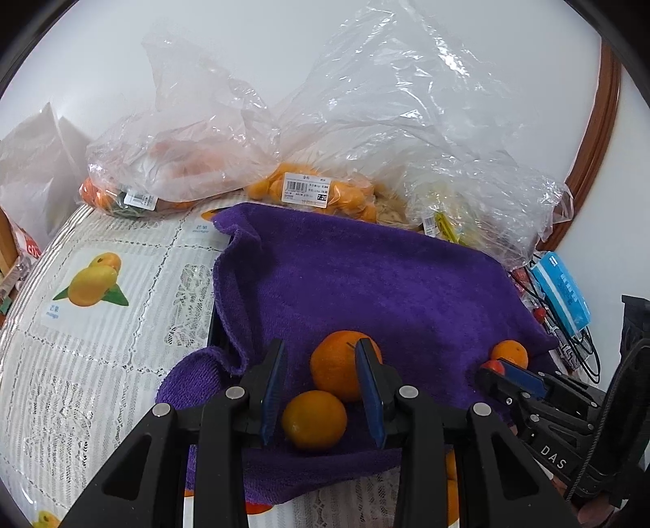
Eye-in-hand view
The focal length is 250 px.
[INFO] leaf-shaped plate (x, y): Not in this picture.
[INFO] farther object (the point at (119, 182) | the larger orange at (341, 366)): The point at (119, 182).
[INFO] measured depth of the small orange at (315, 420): 10.9 centimeters.
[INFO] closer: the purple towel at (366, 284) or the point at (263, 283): The point at (263, 283).
